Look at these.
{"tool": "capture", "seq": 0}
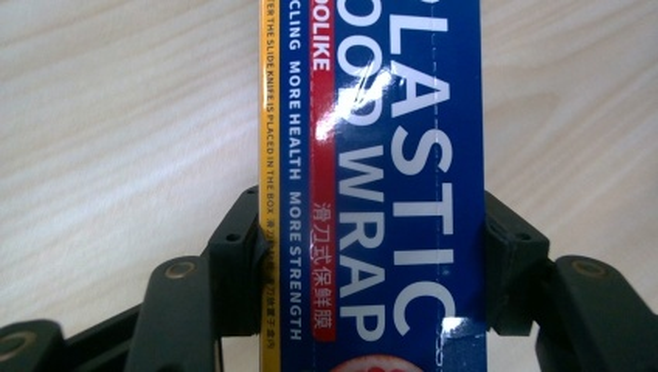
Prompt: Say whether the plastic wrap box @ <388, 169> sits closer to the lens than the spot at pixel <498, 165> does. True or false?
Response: true

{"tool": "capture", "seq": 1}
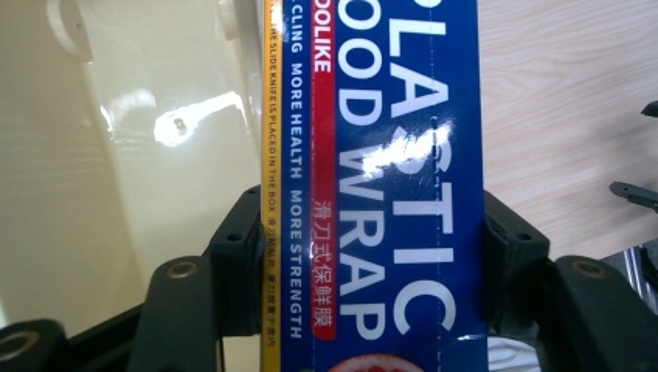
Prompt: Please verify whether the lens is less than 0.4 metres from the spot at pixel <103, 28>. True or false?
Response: true

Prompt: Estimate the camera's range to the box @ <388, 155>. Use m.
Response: 0.082 metres

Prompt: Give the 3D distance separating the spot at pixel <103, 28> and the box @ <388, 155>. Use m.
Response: 0.343 metres

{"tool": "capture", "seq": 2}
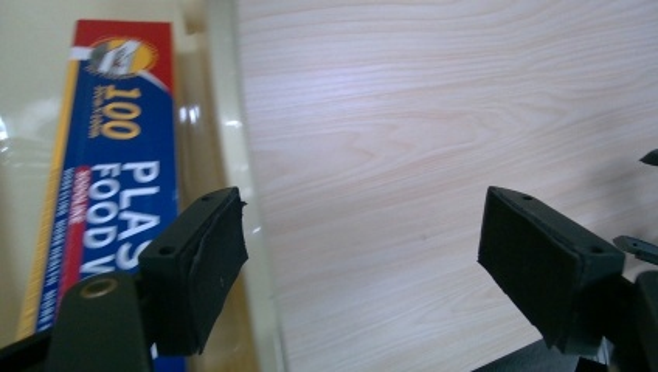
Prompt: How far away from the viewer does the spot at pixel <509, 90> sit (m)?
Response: 0.346 metres

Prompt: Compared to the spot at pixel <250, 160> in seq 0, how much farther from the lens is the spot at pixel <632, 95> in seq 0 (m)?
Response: 0.032 metres

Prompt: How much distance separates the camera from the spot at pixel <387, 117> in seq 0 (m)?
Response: 0.077 metres

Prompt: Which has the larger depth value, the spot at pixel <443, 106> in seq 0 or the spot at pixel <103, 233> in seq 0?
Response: the spot at pixel <103, 233> in seq 0

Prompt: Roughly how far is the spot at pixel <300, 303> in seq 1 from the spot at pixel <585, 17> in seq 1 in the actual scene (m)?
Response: 0.494 metres

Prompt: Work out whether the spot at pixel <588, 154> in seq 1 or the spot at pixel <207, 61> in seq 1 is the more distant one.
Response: the spot at pixel <588, 154> in seq 1

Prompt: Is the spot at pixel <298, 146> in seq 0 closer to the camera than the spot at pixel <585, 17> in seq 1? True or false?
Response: true

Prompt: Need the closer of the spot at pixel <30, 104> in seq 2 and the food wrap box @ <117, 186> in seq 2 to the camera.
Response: the food wrap box @ <117, 186> in seq 2

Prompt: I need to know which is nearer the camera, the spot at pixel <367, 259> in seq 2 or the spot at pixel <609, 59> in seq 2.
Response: the spot at pixel <367, 259> in seq 2

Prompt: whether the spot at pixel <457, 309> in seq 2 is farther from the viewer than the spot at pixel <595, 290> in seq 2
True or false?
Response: true

